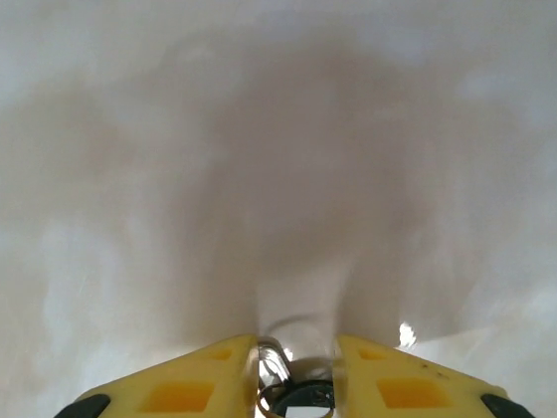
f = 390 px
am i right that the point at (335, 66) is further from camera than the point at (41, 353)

No.

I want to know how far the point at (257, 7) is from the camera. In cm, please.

Around 7.2cm.

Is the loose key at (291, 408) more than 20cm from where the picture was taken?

No.

